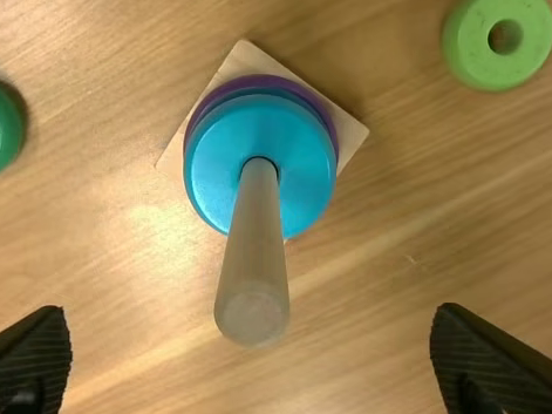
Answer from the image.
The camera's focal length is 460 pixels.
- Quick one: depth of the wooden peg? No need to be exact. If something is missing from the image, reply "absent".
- ~91 mm.
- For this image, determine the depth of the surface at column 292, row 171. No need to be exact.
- ~185 mm.
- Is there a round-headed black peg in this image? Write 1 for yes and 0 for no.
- 0
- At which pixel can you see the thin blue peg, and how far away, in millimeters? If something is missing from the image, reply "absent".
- absent
